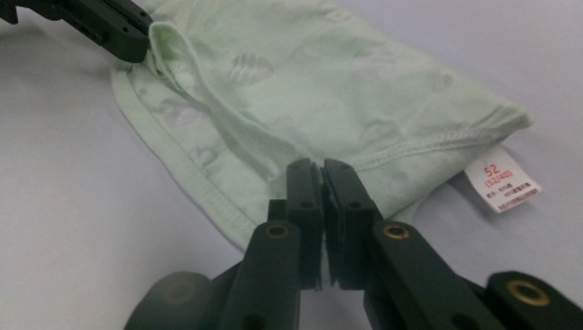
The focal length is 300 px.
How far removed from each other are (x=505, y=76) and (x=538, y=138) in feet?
0.124

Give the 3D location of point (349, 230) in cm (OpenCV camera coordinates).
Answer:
(1.4, 1.6, 7.3)

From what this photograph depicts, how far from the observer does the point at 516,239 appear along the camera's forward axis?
112 millimetres

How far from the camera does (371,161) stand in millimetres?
100

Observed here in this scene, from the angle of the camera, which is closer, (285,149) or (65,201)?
(285,149)

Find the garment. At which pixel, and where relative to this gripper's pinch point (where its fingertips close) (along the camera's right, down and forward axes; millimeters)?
[330, 90], offset (9, -40, 24)

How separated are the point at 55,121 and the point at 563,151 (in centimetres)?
25.1

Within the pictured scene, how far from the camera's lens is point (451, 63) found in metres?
0.154

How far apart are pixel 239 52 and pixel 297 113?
62mm

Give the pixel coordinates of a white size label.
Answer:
(502, 180)

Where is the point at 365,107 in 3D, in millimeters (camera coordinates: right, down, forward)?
(29, -22, 118)

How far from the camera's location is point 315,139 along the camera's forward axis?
11.5 centimetres

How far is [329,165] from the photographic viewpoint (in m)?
0.096

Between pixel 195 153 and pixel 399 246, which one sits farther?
pixel 195 153

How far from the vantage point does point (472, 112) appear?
0.096 m

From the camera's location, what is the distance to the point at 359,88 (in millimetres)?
125

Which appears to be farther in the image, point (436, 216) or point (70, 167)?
point (70, 167)

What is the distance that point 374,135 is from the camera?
10.7 cm

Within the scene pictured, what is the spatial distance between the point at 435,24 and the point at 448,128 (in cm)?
10.8
